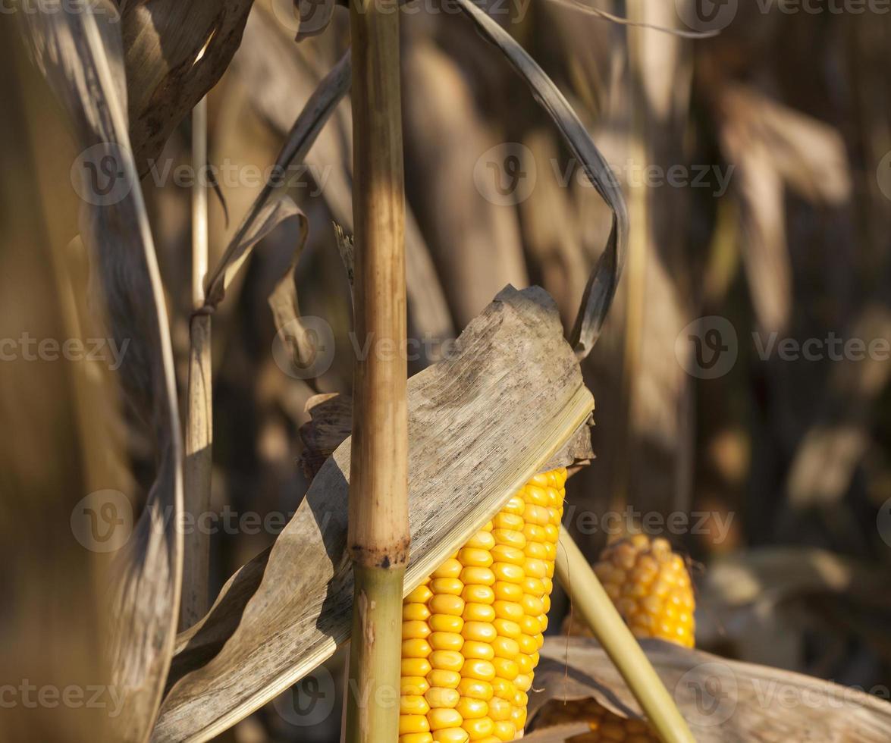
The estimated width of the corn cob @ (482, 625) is 4.5 cm.
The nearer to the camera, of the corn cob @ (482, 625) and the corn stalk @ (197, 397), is the corn cob.
